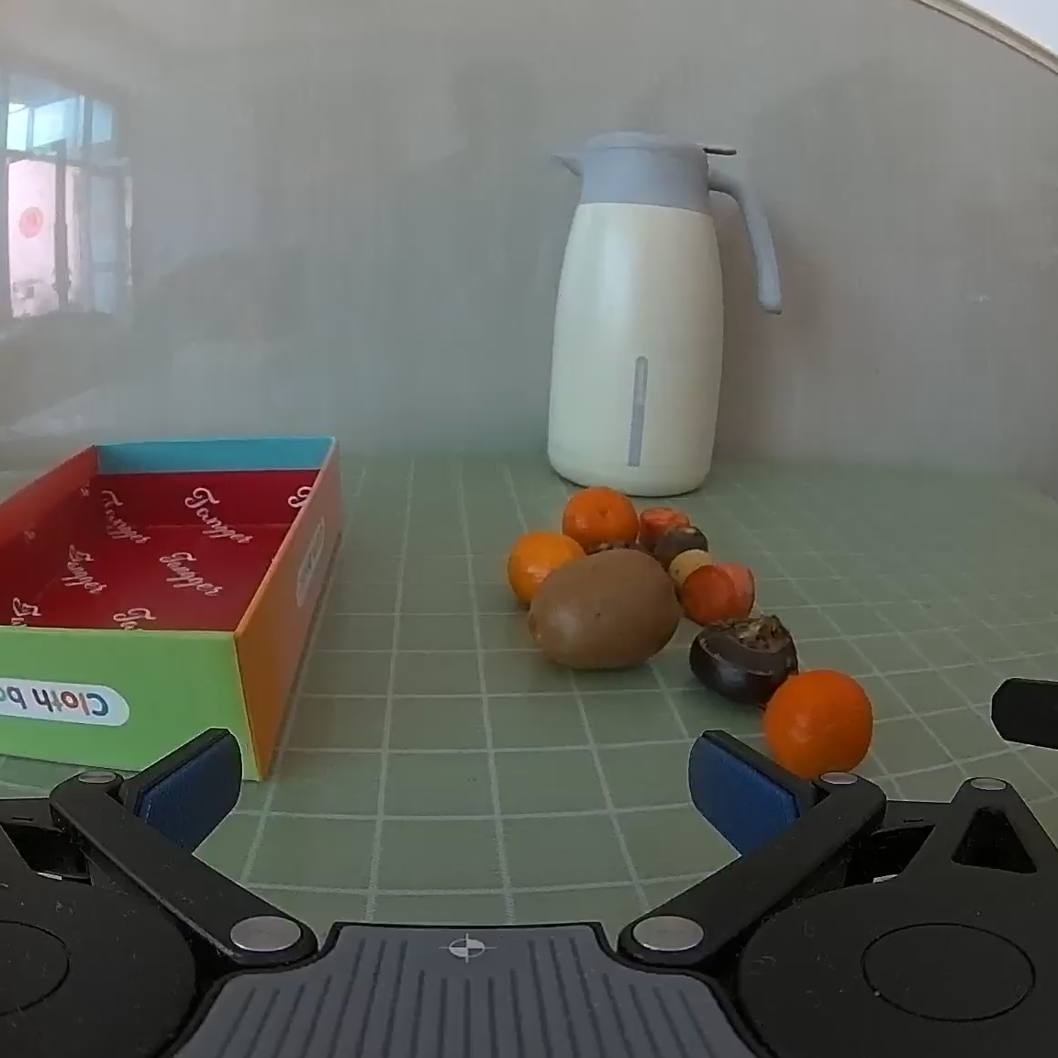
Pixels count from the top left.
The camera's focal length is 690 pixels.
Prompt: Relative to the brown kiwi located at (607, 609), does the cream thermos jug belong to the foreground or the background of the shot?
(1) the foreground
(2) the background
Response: 2

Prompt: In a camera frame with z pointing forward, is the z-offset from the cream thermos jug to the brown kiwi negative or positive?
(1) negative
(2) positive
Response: 1

